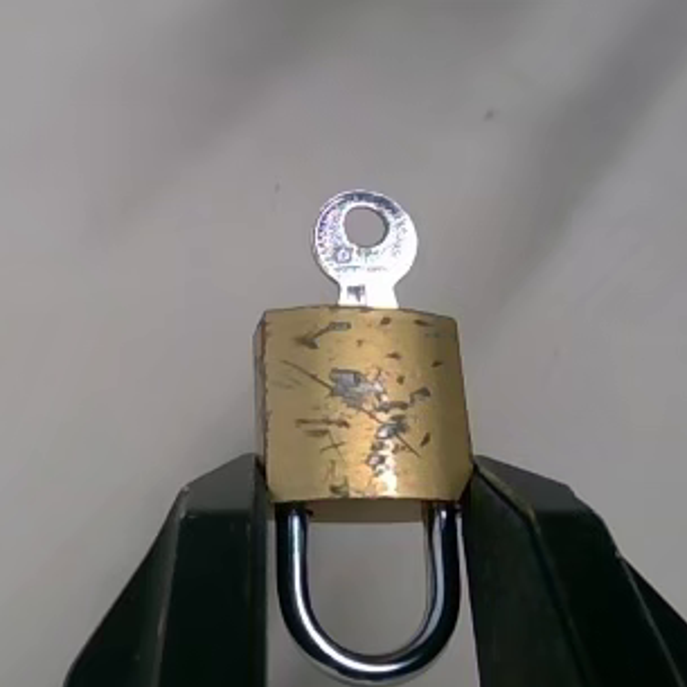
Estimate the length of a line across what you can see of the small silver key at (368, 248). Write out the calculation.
Real span ≈ 1.1 cm
Edges: (314, 248), (415, 248)
Apparent span = 415 - 314 = 101 px
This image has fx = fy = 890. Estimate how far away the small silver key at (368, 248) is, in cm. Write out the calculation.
Depth = focal length × real span / apparent span = 890 × 1.1 / 101 = 9.7 cm
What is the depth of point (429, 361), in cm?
9.1
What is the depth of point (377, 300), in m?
0.10
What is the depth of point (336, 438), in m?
0.09
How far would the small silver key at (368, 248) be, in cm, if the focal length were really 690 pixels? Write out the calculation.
Depth = focal length × real span / apparent span = 690 × 1.1 / 101 = 7.5 cm
